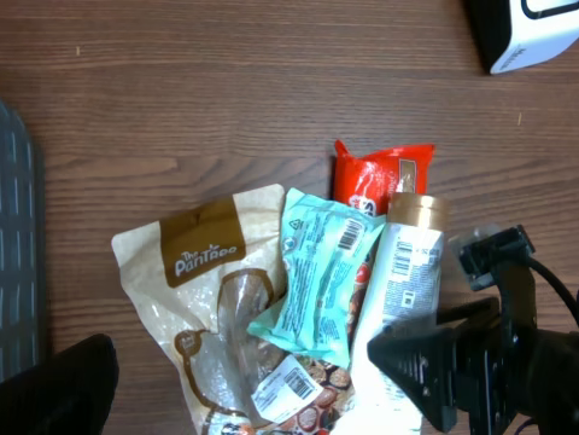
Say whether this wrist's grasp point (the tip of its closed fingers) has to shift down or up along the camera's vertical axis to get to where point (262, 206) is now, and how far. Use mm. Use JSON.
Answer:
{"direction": "up", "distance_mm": 44}

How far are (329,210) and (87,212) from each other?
8.24 inches

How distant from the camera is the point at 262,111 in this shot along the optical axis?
1.213ft

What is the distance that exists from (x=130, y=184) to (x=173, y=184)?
0.118 feet

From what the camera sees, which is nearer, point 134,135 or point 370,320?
point 370,320

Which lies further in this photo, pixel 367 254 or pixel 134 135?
pixel 134 135

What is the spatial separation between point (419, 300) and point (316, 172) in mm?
149

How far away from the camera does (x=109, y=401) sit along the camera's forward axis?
9.6 centimetres

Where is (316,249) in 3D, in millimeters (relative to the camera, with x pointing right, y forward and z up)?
(22, 310, -25)

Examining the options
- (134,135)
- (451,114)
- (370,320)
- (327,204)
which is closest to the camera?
(370,320)

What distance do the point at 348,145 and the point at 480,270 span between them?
17.6 centimetres

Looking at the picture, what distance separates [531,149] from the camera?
15.35 inches

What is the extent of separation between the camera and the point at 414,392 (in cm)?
26.5

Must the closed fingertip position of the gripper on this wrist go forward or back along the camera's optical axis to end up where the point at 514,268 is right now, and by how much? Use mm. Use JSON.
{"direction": "forward", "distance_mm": 149}

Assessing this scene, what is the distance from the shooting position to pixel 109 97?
1.180 ft

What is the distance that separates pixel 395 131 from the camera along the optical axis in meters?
0.379

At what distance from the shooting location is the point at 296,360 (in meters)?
0.312

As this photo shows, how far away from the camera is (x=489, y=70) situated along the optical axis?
38.6 cm

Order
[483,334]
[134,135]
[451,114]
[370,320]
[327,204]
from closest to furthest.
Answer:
1. [483,334]
2. [370,320]
3. [327,204]
4. [134,135]
5. [451,114]

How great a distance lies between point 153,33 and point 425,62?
0.263 m

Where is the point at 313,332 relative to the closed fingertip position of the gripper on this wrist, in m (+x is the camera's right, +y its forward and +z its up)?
(0.012, 0.206, -0.055)

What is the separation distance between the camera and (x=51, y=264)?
34.5 centimetres

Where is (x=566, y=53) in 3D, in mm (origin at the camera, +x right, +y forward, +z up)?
(301, 402, 178)

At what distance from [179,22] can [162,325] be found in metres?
0.273

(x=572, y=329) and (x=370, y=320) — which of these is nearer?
(x=370, y=320)

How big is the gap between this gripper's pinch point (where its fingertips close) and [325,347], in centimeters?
21.7

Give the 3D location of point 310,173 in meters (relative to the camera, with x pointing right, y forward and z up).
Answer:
(0.020, 0.369, 0.041)
